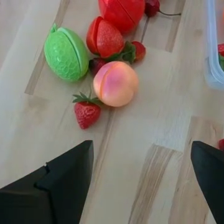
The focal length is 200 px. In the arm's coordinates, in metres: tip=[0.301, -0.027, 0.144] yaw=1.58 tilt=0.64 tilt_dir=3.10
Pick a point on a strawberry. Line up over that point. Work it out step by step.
Strawberry: at (87, 114)
Where the gripper would land: (130, 163)
Gap right in the picture: about -0.051 m
Gap up in the picture: about 0.055 m
Picture right, in the arm's axes = (cos(yaw), sin(yaw)) = (cos(1.58), sin(1.58)) = (-0.009, 1.000)
Picture up, in the arm's axes = (-sin(yaw), cos(yaw)) = (-1.000, -0.009)
Move = gap right * picture right + gap up * picture up = -0.051 * (-0.009, 1.000) + 0.055 * (-1.000, -0.009) = (-0.055, -0.051) m
New position = tip + move = (0.301, -0.027) + (-0.055, -0.051) = (0.246, -0.078) m
Length of the move = sqrt((-0.055)^2 + (-0.051)^2) = 0.075 m
Lined up already (within 0.02 m)? 0.075 >= 0.02, so no
